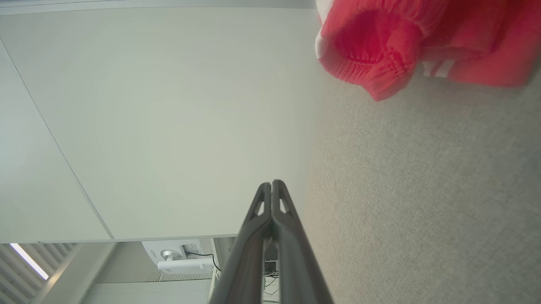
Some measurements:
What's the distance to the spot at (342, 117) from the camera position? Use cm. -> Roughly 27.8 cm
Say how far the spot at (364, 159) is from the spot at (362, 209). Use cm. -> Roughly 5.9 cm
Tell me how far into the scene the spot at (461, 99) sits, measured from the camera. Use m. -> Roughly 0.121 m
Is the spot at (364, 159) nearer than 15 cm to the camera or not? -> No
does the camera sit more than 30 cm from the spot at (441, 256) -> No
